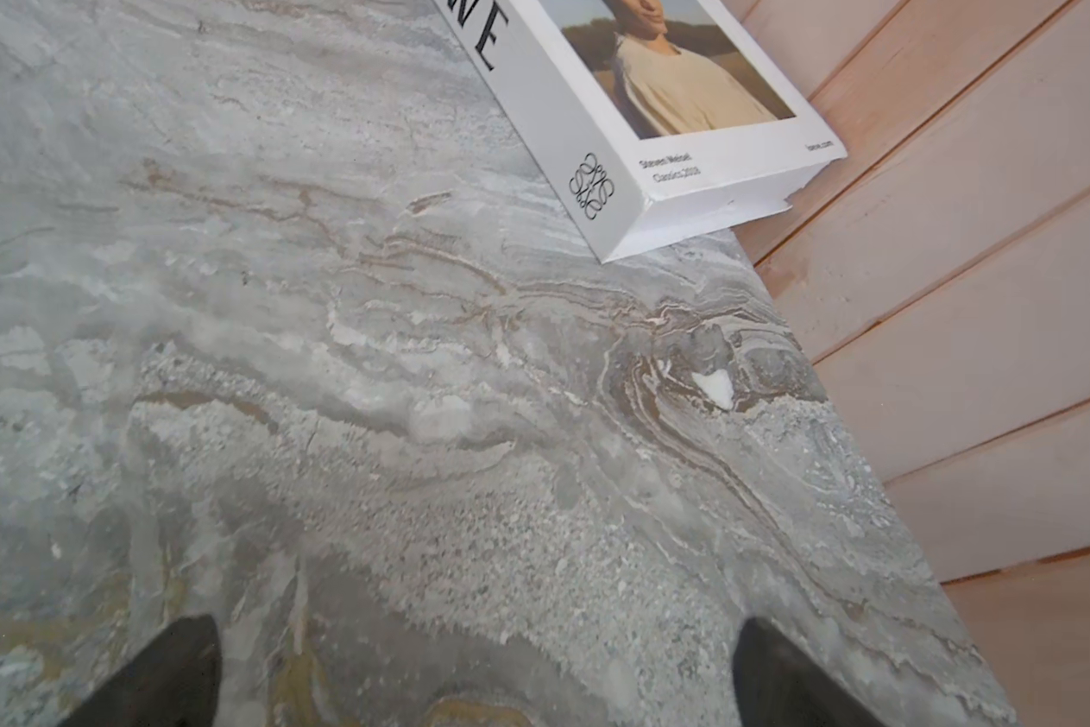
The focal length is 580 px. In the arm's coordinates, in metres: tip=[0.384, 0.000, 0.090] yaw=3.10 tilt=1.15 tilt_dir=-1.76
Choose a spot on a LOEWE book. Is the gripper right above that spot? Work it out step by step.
LOEWE book: pixel (605, 32)
Where the gripper would land: (388, 705)
Offset right in the image: about 0.072 m
Offset up in the image: about 0.271 m
Image right, in the arm's axes = (cos(yaw), sin(yaw)) = (cos(3.10), sin(3.10)) = (-0.999, 0.042)
Image up, in the arm's axes = (-sin(yaw), cos(yaw)) = (-0.042, -0.999)
Move = offset right * image right + offset up * image up = 0.072 * (-0.999, 0.042) + 0.271 * (-0.042, -0.999) = (-0.083, -0.268) m
Target = tip + move = (0.384, 0.000) + (-0.083, -0.268) = (0.301, -0.268) m
Length of the move = sqrt((-0.083)^2 + (-0.268)^2) = 0.281 m
Lined up (within 0.02 m)? 0.281 >= 0.02, so no
